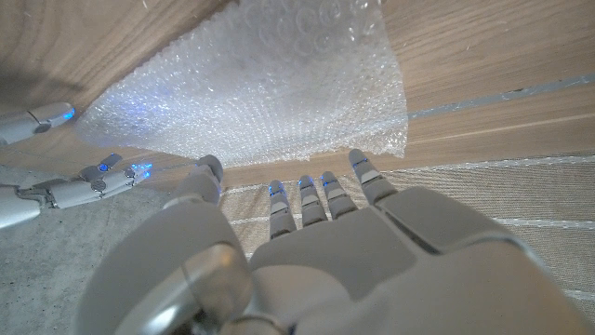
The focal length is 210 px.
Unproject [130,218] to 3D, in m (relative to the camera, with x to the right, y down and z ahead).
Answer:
(-0.644, 0.165, 0.820)

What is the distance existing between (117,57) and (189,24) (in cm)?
8.8

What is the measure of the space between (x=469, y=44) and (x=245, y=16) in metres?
0.18

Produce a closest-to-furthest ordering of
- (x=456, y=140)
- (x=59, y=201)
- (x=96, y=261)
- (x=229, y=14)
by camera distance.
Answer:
(x=229, y=14) < (x=59, y=201) < (x=456, y=140) < (x=96, y=261)

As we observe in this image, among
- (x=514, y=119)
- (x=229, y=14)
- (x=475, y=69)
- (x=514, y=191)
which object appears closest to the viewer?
(x=229, y=14)

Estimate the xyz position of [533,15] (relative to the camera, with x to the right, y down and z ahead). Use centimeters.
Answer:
(16.6, -10.0, 14.3)

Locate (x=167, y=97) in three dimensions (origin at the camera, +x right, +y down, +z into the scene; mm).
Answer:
(-142, -79, 234)

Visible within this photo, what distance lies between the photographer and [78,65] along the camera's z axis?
0.20m

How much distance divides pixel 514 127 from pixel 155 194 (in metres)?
1.12

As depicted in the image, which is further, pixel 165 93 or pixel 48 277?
pixel 48 277

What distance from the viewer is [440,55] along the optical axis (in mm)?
178

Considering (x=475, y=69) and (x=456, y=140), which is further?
(x=456, y=140)

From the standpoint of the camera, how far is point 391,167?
495 mm

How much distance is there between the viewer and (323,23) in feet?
0.49

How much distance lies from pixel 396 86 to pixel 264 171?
1.315ft

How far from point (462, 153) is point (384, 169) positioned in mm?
159

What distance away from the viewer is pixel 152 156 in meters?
0.46

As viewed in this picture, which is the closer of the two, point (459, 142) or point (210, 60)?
point (210, 60)

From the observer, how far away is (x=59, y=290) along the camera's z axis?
637 millimetres

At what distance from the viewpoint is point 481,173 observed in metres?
0.45

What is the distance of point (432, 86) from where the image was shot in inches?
8.51

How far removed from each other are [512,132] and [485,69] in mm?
194

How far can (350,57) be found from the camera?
0.18 m
